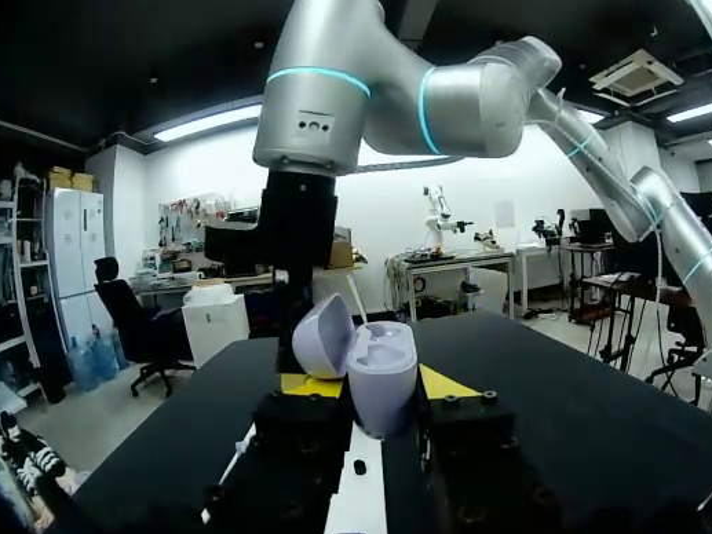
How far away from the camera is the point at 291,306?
21.9 centimetres

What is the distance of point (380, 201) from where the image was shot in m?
3.06

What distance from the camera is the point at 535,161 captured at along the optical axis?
3021 millimetres

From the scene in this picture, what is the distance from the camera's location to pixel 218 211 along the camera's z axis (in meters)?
3.09

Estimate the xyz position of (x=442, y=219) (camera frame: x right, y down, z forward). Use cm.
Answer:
(81.1, -44.7, 262.5)

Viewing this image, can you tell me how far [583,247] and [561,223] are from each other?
618 millimetres

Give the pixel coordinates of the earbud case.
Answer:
[371, 362]

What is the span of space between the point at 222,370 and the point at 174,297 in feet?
10.78

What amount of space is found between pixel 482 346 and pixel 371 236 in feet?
8.60

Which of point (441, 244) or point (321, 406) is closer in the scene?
point (321, 406)

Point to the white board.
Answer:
[342,511]

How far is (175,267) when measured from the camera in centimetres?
303.5

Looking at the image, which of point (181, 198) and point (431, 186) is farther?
point (181, 198)

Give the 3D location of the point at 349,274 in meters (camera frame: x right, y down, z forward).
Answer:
(-0.062, 0.068, 2.626)

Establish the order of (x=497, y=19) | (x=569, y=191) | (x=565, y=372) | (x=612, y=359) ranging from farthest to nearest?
(x=569, y=191), (x=497, y=19), (x=612, y=359), (x=565, y=372)

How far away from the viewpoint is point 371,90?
22.0 centimetres

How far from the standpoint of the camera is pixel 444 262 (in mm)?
2250

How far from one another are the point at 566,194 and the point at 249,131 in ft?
13.53

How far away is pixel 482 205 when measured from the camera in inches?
119.83
